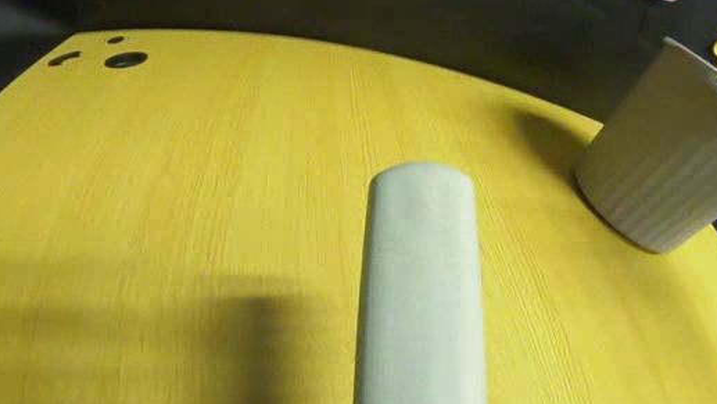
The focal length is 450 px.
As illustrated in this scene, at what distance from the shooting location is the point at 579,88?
24.76 inches

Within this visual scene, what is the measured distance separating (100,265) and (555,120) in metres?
0.623

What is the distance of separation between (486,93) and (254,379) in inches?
21.09

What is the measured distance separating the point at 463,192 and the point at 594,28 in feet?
1.788

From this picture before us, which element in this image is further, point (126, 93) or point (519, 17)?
point (519, 17)

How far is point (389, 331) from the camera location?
4.40 inches

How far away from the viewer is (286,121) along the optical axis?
0.406 m

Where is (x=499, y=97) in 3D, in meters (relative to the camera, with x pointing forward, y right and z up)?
(0.611, 0.194, 0.181)

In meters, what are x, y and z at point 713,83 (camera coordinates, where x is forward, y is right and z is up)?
(0.308, 0.311, 0.159)

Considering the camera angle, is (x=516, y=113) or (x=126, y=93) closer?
(x=126, y=93)

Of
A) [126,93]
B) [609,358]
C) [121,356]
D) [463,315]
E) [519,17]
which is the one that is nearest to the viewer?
[463,315]

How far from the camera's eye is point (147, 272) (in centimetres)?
24.8

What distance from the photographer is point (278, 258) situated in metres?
0.285

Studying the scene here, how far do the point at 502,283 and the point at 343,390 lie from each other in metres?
0.169

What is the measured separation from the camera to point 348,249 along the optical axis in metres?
0.309

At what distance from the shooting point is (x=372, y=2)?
19.99 inches

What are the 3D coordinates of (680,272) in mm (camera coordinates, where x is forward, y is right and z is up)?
(449, 402, -73)

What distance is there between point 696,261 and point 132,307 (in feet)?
2.171

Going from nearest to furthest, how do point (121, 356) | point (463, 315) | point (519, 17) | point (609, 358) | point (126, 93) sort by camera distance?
point (463, 315) < point (121, 356) < point (609, 358) < point (126, 93) < point (519, 17)

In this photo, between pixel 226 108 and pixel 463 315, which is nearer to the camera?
pixel 463 315

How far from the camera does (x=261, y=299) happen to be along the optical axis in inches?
10.17

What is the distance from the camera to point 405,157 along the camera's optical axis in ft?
1.366

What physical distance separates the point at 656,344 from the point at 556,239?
0.155 metres
